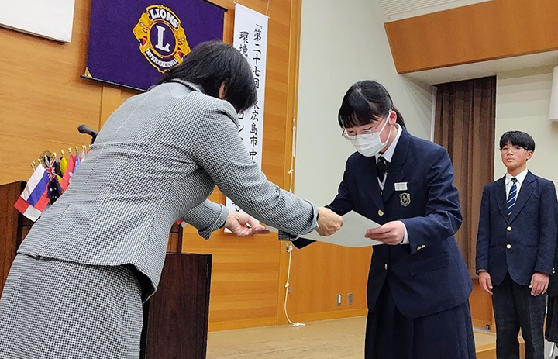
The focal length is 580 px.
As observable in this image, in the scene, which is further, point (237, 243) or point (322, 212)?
point (237, 243)

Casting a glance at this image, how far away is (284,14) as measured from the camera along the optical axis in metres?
5.21

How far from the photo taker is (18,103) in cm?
354

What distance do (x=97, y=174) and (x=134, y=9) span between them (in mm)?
3111

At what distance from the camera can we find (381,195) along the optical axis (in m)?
1.76

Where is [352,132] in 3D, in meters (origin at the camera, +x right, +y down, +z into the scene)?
(0.23, -0.15, 1.82)

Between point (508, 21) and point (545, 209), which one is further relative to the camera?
point (508, 21)

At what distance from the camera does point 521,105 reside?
19.7ft

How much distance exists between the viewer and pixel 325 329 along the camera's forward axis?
4.84 metres

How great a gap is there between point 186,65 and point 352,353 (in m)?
2.90

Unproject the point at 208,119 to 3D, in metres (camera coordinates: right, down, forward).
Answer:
(-0.15, -0.13, 1.23)

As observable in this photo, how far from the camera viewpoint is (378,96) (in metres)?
1.75

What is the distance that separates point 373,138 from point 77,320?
104 centimetres

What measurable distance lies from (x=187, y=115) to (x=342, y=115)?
72cm

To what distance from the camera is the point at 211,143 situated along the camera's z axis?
1.23m

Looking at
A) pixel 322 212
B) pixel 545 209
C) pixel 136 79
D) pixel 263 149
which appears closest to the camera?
pixel 322 212

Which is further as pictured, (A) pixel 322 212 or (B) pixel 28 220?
(B) pixel 28 220

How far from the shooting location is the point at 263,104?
16.2ft

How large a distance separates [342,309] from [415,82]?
2.80 metres

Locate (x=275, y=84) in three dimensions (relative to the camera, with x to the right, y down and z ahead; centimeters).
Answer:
(-3, -85, 511)

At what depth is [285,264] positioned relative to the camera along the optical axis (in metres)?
5.15

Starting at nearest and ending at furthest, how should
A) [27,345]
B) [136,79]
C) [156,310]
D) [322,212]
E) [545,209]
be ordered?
[27,345], [322,212], [156,310], [545,209], [136,79]

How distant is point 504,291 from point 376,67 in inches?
134
